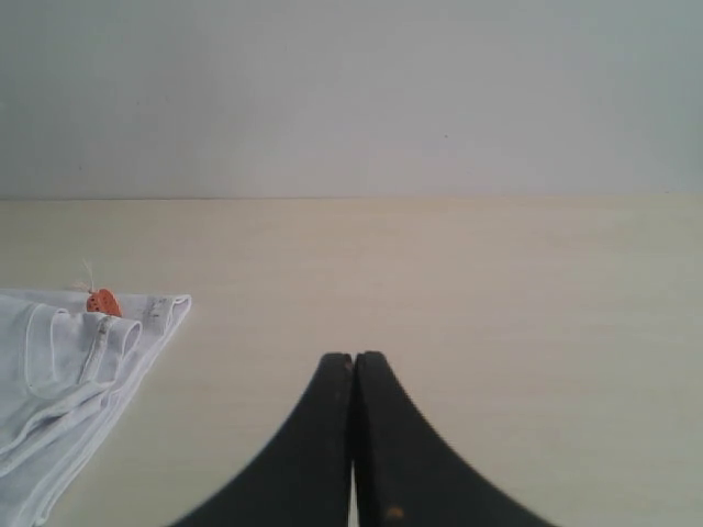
Query: Calculate the distance from the surface at column 367, row 282 to the surface at column 240, row 311. No need to be exact. Tell me briefly.
Result: approx 118 millimeters
Query: Calculate the distance from the surface at column 536, row 496 to the surface at column 114, row 156. No need to be exact. Tell me briefly.
Result: approx 561 millimeters
Query: Calculate the distance from the surface at column 497, row 501 to the surface at column 175, row 123. No need to be exact. Tell me briefly.
Result: approx 616 millimeters
Query: which of the surface at column 497, row 501 and the surface at column 591, row 385 does the camera see from farther away
Answer in a sentence.
Result: The surface at column 591, row 385 lies farther out.
Query: Checking: how far is the surface at column 114, row 156 from my camera right now? No need to be exact. Tell me briefly.
Result: Depth: 641 millimeters.
